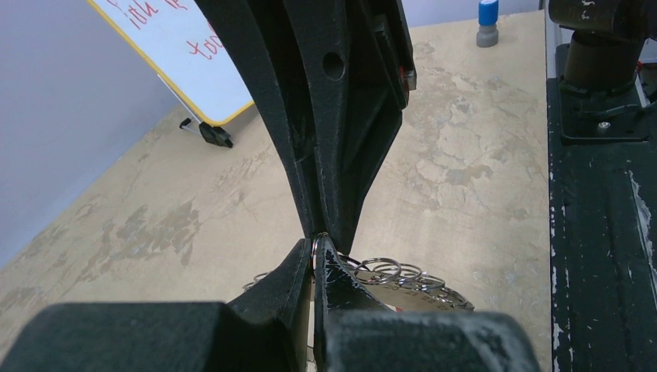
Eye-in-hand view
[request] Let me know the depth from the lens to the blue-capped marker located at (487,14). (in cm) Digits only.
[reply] 49.4
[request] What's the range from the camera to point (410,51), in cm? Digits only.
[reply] 16.0
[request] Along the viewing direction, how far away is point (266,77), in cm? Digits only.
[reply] 12.4
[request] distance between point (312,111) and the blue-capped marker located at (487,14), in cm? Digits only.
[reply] 48.8
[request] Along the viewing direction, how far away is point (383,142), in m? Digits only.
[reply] 0.170
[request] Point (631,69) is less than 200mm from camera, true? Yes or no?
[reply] no
